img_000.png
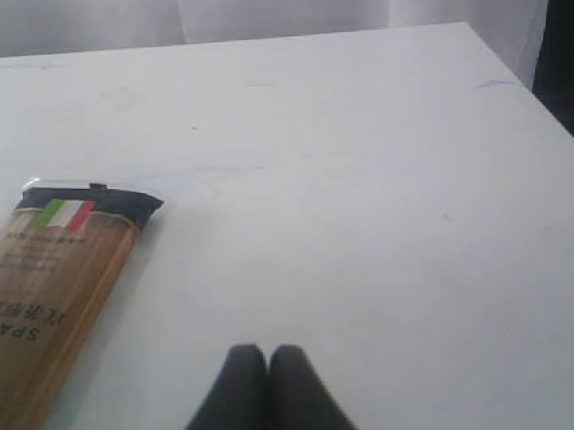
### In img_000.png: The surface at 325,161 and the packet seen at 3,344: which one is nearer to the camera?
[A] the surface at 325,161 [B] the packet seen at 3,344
[B]

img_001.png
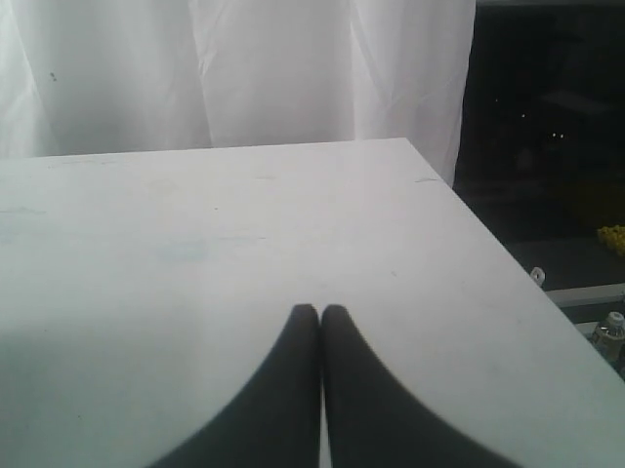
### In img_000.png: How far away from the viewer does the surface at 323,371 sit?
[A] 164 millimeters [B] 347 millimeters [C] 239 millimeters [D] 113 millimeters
[B]

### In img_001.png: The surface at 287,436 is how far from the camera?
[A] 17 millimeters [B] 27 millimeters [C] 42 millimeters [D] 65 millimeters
[D]

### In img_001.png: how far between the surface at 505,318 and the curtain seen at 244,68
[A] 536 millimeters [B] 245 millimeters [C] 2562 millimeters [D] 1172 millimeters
[A]

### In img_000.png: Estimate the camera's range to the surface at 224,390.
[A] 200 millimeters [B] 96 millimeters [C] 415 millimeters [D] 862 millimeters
[B]

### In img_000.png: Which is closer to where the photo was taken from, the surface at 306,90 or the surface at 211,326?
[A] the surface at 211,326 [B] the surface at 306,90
[A]

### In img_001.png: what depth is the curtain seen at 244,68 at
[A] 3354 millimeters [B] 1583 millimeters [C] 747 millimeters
[C]

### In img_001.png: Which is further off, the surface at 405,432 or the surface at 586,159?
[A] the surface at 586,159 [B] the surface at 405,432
[A]

